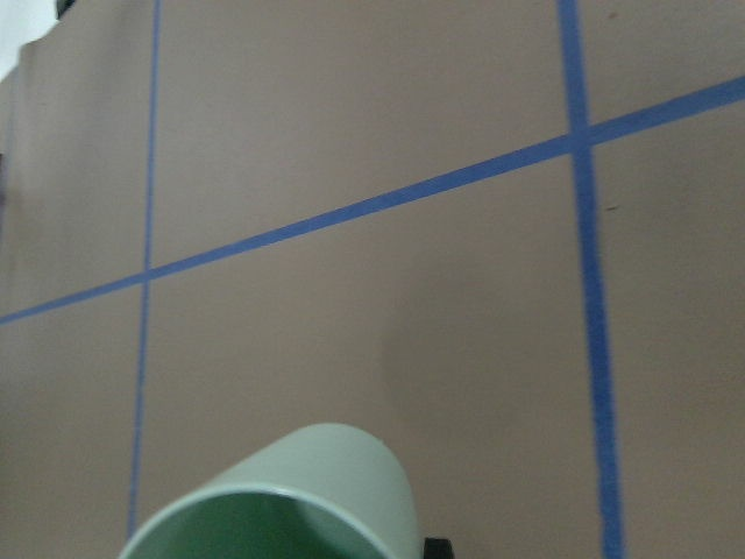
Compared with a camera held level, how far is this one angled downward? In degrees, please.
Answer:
52
